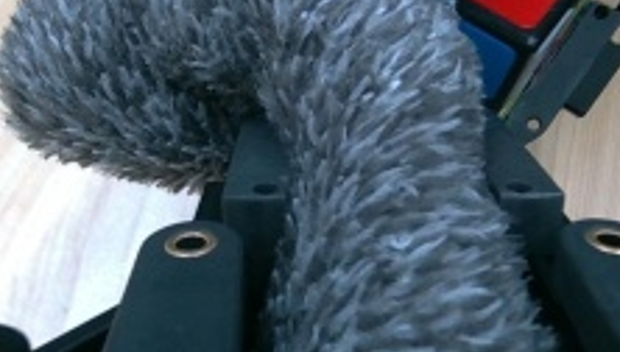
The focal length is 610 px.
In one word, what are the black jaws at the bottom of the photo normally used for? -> Gripping
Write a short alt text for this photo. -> A fluffy grey item lies across a black gripper above a pale wooden surface.
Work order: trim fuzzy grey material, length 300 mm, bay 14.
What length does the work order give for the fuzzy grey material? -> The work order gives a length of 300 mm.
From where this photo was taken, how far away is the grey cloth @ x=347, y=149? -> 78 millimeters
What's the camera's distance to the spot at x=54, y=219? -> 217 millimeters
The spot at x=543, y=224 — depth? -> 84 millimeters
Can you tell how far the spot at x=272, y=227 is from the camera? -> 83 millimeters
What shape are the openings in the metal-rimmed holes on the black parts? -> Round, seen as ovals
